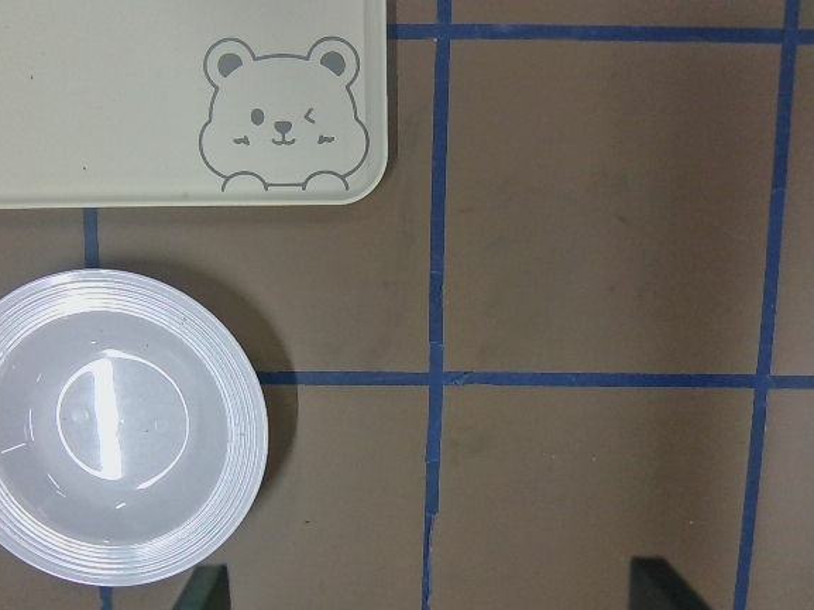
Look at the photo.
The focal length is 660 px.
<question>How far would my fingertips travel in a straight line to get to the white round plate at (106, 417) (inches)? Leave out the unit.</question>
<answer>14.7</answer>
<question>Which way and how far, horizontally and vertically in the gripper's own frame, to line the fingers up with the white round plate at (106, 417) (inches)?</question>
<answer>left by 8.2; down by 1.3</answer>
